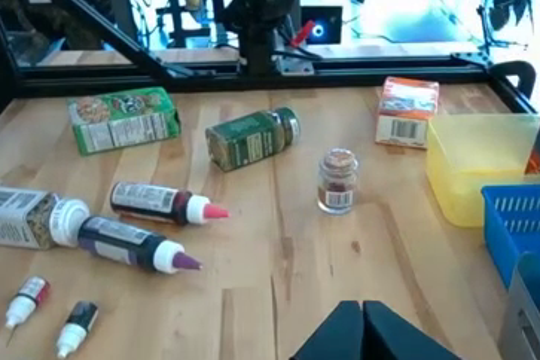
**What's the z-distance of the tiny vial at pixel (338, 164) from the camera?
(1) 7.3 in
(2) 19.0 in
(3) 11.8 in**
2

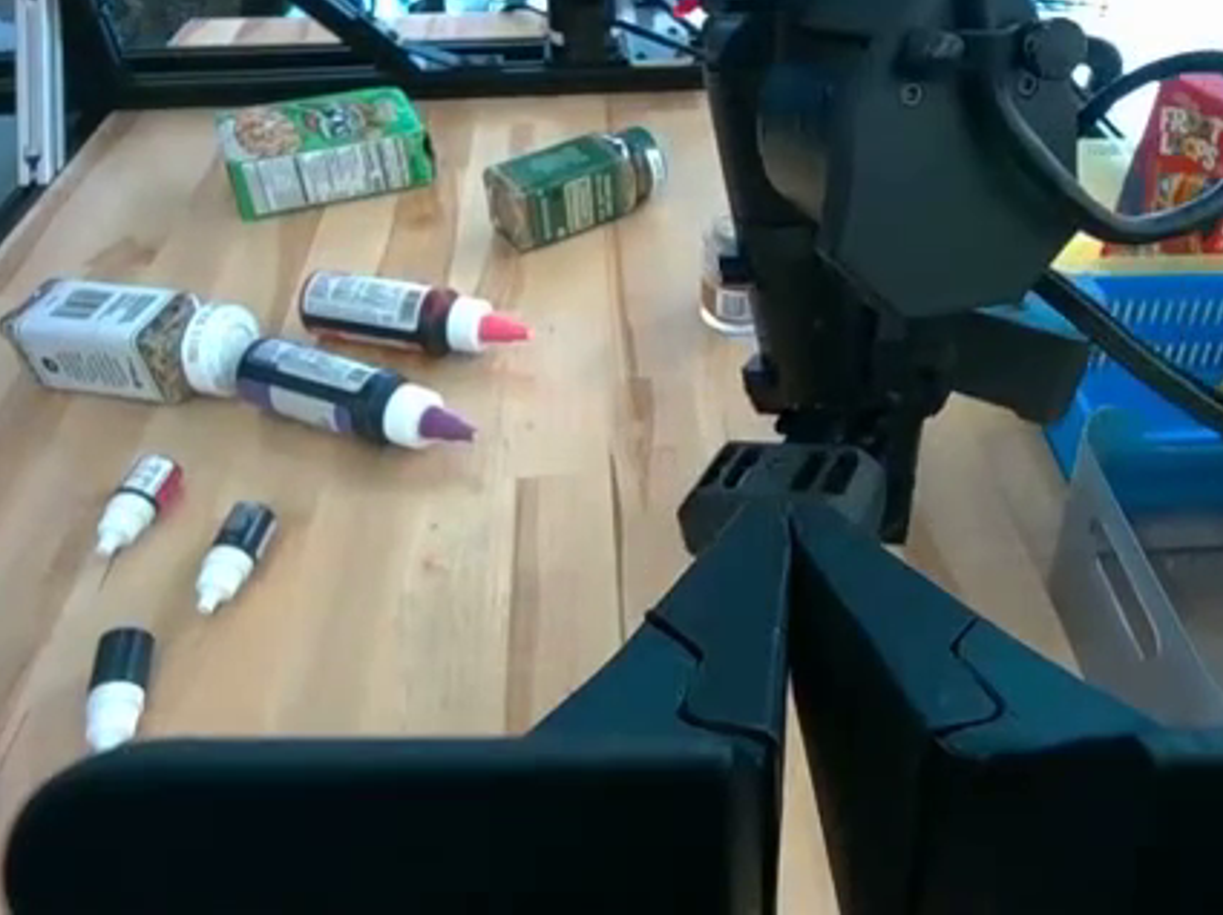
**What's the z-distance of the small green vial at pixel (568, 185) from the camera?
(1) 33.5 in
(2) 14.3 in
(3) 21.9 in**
3

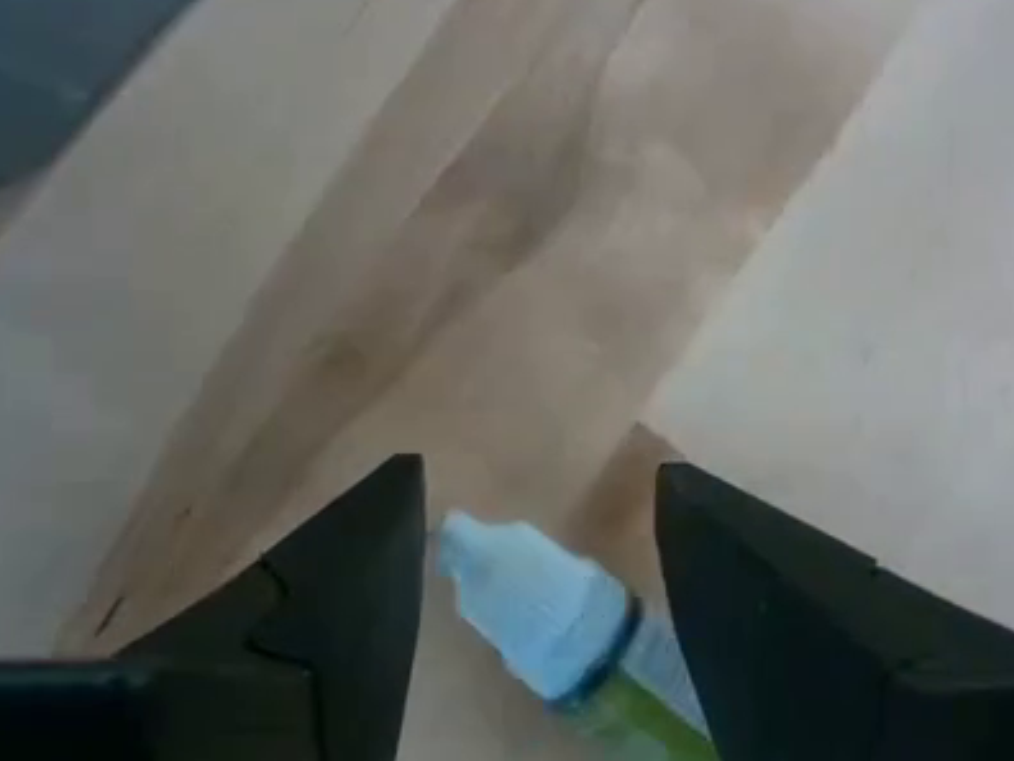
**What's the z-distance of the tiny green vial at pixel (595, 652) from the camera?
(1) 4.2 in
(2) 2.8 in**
1

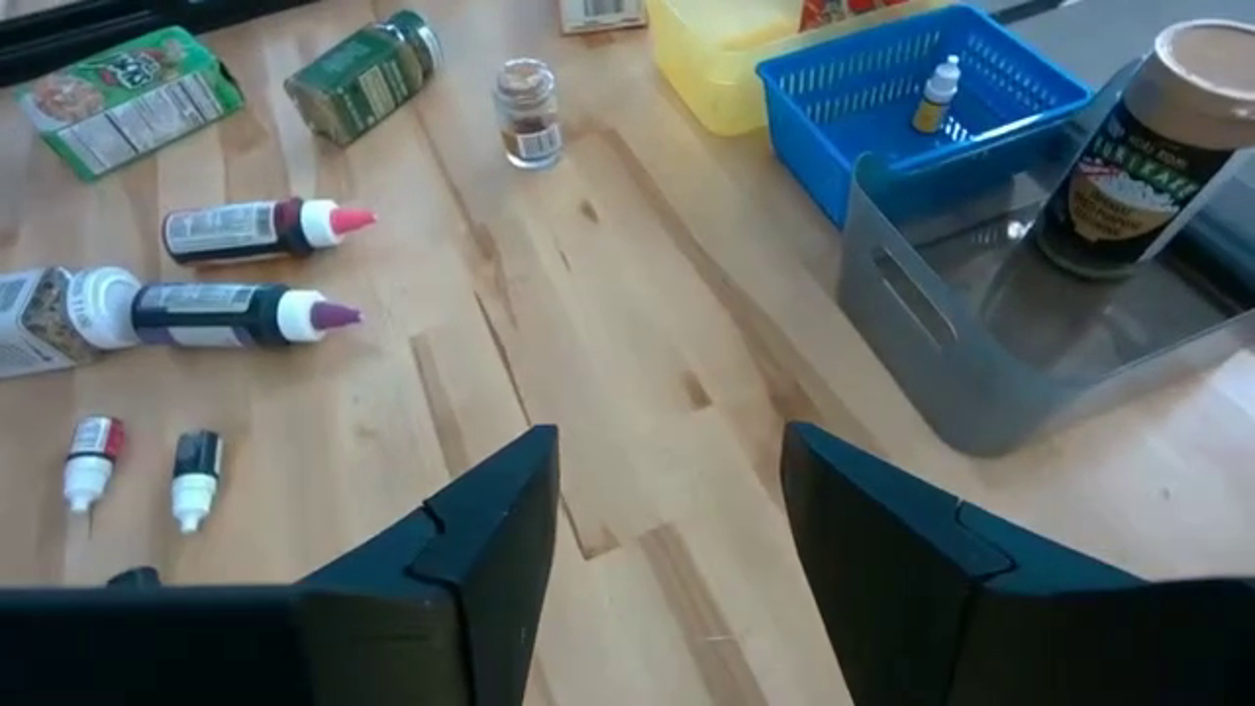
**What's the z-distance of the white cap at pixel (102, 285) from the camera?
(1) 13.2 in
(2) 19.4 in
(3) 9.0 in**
1

